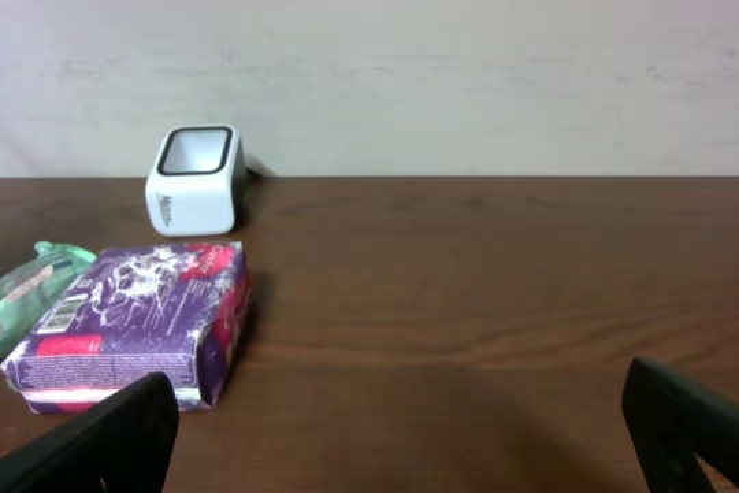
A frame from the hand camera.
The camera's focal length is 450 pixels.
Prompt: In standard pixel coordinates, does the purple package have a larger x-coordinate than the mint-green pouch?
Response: yes

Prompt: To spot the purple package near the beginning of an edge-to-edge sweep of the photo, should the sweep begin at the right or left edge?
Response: left

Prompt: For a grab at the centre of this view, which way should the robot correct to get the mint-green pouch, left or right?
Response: left

